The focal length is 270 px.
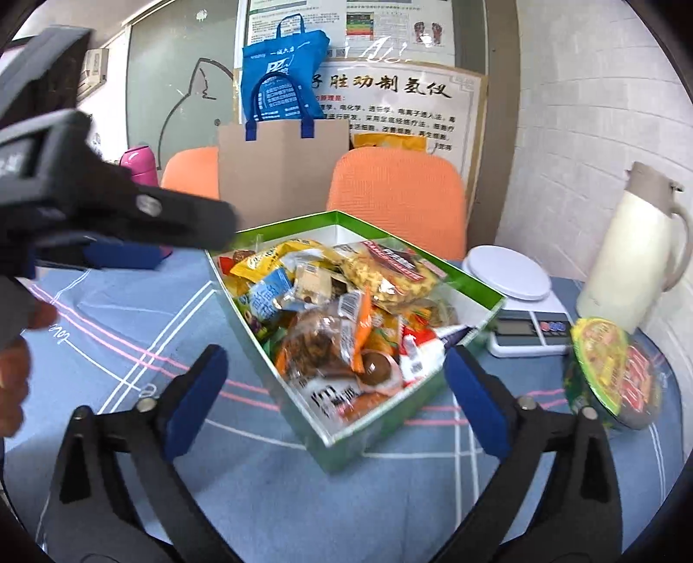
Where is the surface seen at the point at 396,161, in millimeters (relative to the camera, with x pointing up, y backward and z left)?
(283, -622, -158)

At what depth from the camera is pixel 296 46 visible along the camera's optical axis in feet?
2.145

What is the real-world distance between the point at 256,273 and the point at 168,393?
19.9 centimetres

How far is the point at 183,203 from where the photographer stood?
68mm

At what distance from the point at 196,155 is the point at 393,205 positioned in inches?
29.42

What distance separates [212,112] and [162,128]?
0.350 metres

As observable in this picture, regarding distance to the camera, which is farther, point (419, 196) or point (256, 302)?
point (419, 196)

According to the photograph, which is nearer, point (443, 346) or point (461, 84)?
point (443, 346)

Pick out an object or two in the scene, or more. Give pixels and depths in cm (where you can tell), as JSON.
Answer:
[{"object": "cream jug", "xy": [628, 260]}, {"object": "instant noodle bowl", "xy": [614, 376]}, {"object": "white kitchen scale", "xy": [511, 277], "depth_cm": 30.5}, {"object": "blue packet", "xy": [268, 294], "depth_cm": 21.9}, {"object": "green box", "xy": [377, 438], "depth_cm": 15.5}]

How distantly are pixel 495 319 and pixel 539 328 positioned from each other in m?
0.102

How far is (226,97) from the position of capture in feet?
2.986

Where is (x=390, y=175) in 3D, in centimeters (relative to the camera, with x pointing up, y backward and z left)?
(24.4, -62.8, -14.1)

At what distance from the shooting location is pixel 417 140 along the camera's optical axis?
32.94 inches

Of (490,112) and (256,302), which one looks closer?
(256,302)

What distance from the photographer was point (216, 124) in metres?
0.986

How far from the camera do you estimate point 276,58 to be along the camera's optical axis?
68.9 cm

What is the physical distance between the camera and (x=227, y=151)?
73.5 cm

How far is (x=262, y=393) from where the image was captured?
0.684ft
